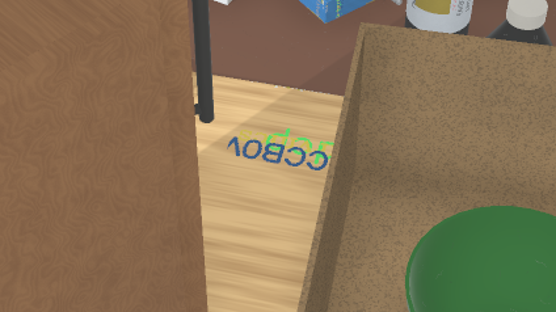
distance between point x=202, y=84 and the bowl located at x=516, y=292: 30.6 centimeters
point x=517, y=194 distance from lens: 99.9 centimeters
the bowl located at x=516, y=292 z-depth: 92.5 centimeters
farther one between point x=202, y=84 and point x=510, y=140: Point x=510, y=140
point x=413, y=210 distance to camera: 99.1 centimeters
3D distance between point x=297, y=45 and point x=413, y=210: 23.3 centimeters
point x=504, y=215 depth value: 91.1 centimeters
